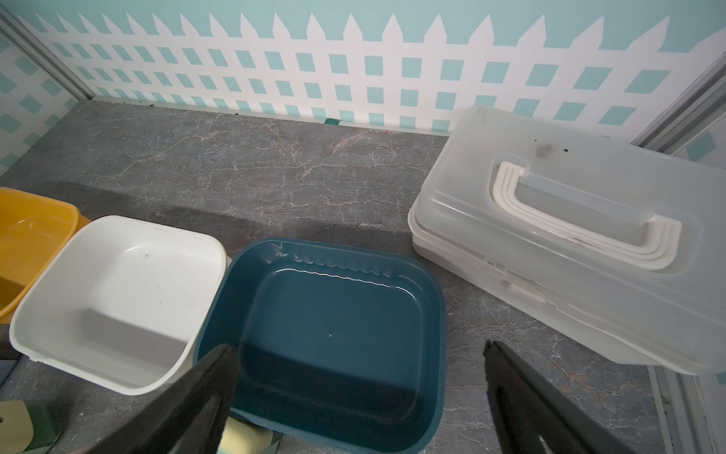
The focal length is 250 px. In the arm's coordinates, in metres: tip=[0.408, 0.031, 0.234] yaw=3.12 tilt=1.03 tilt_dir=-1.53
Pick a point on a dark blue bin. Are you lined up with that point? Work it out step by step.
Dark blue bin: pixel (329, 316)
Going straight down, the gripper lands at: (378, 383)
Gap right in the image ≈ -0.059 m
Gap up in the image ≈ 0.067 m
Image right, in the arm's axes = (cos(yaw), sin(yaw)) = (cos(3.12), sin(3.12)) = (-1.000, 0.022)
Image up, in the arm's axes = (-sin(yaw), cos(yaw)) = (-0.022, -1.000)
Move = gap right · image right + gap up · image up = -0.059 · (-1.000, 0.022) + 0.067 · (-0.022, -1.000) = (0.058, -0.068) m
Target = tip + move = (0.408, 0.031) + (0.058, -0.068) = (0.466, -0.037) m
Distance to move = √(0.058² + (-0.068)²) = 0.089 m
Lined up (within 0.02 m)? 0.089 ≥ 0.02, so no
